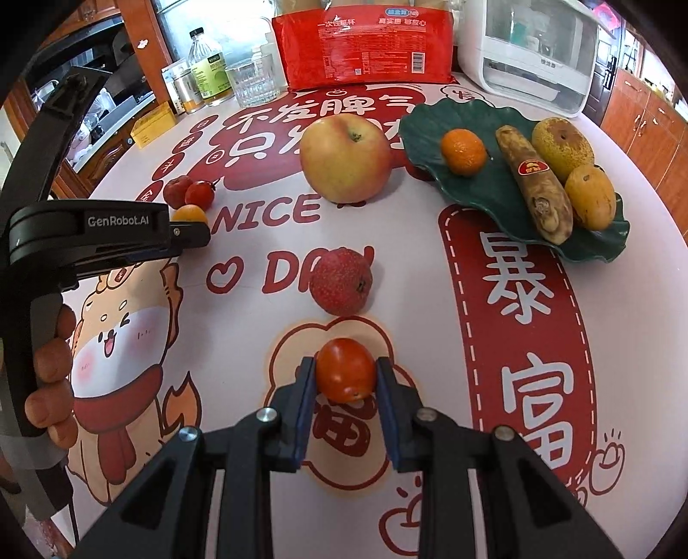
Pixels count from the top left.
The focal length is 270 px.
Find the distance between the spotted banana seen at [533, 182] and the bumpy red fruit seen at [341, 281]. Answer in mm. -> 150 millimeters or so.
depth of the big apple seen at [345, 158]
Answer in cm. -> Looks like 14 centimeters.
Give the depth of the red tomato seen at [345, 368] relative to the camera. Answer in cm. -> It's about 11 centimeters away.
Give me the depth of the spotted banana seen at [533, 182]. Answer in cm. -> About 13 centimeters from the camera.
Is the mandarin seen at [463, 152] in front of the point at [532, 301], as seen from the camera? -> No
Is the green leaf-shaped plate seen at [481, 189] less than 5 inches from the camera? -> No
